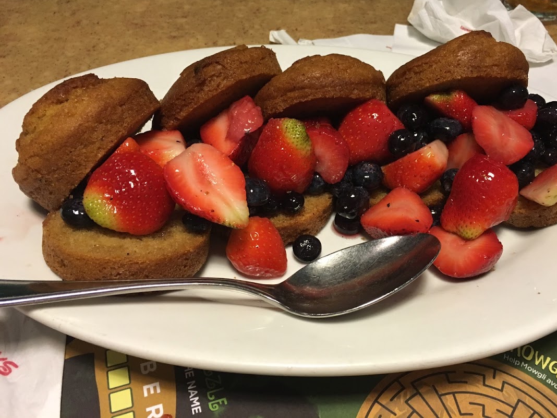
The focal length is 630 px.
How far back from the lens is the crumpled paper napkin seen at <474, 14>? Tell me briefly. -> Around 45.1 cm.
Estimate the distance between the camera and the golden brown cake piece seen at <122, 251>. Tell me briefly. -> About 25.8 cm from the camera.
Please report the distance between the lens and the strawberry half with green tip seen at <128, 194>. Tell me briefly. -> It's roughly 25.8 cm from the lens.
